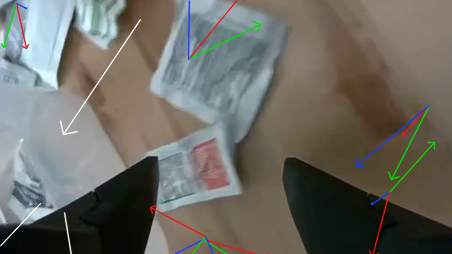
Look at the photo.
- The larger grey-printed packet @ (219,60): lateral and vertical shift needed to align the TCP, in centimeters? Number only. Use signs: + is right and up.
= -0.2, +4.1
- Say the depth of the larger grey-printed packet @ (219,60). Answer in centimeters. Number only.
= 12.4
